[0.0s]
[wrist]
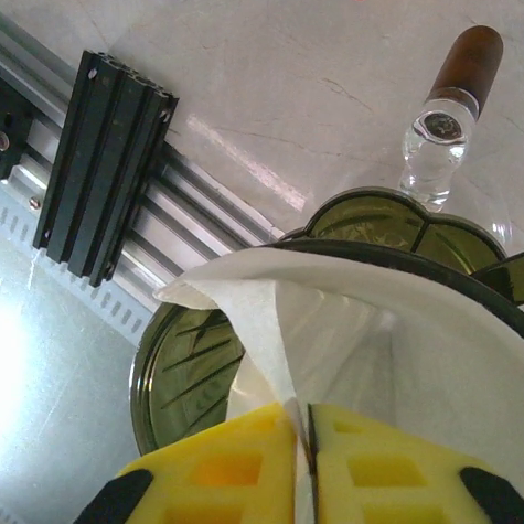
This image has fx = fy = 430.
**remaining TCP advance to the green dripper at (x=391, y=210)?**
~71 millimetres

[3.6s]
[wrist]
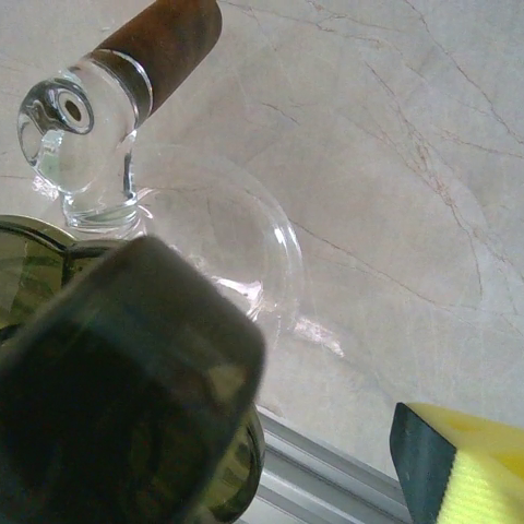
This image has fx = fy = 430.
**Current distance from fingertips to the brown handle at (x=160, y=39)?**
~97 millimetres

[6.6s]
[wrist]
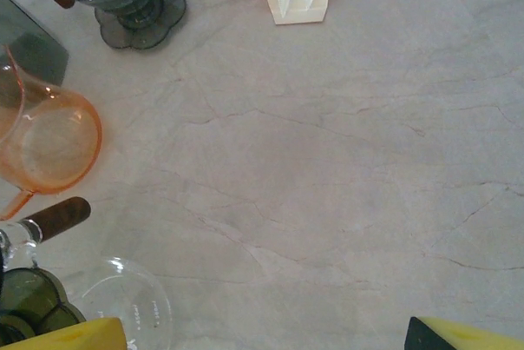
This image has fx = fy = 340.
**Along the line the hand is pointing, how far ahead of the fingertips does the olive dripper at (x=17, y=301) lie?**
~73 millimetres

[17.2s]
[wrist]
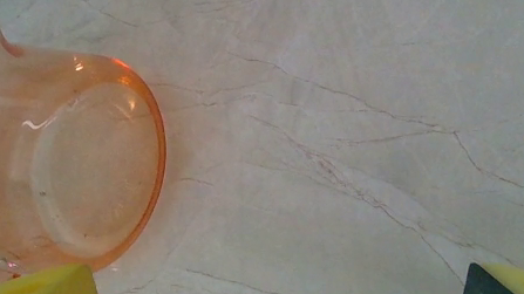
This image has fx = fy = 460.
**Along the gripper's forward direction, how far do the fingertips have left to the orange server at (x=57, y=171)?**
~133 millimetres

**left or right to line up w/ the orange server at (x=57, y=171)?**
left

